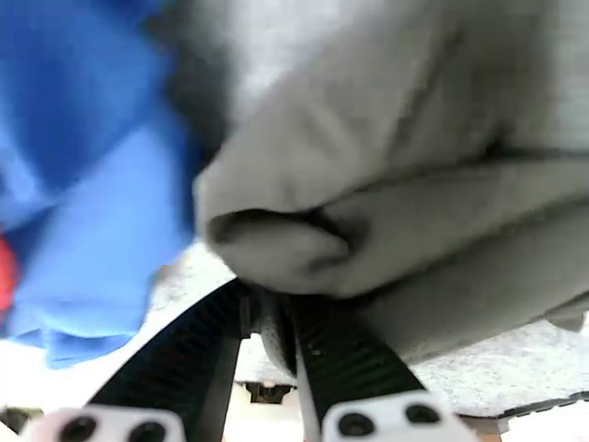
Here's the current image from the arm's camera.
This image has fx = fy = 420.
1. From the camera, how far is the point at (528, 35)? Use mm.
89 mm.
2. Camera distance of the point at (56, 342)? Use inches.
5.8 in.
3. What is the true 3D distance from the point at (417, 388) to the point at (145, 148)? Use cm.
7.7 cm.
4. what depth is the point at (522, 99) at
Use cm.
10.0 cm.
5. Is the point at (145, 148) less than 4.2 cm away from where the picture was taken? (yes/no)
No.
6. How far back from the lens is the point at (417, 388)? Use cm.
8.2 cm.
